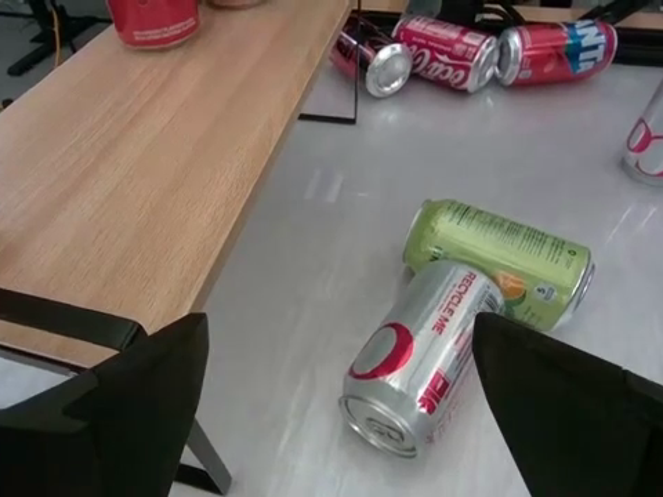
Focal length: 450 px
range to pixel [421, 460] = 28.1 centimetres
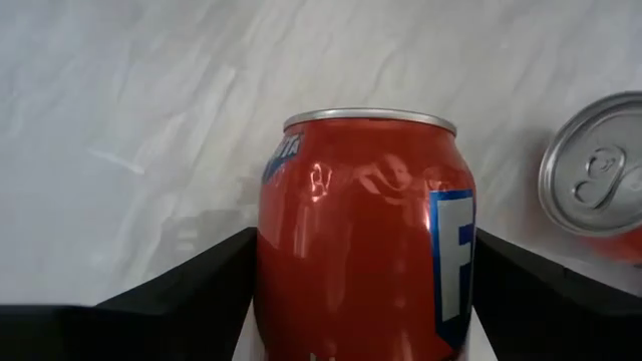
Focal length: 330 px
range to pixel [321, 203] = 7.4 centimetres
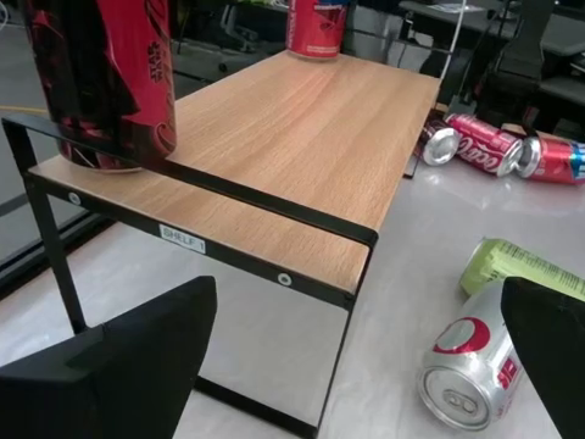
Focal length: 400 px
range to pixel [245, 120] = 31.9 centimetres
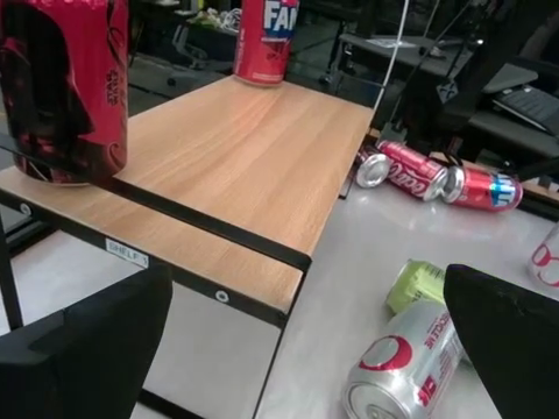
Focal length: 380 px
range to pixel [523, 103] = 107.3 centimetres
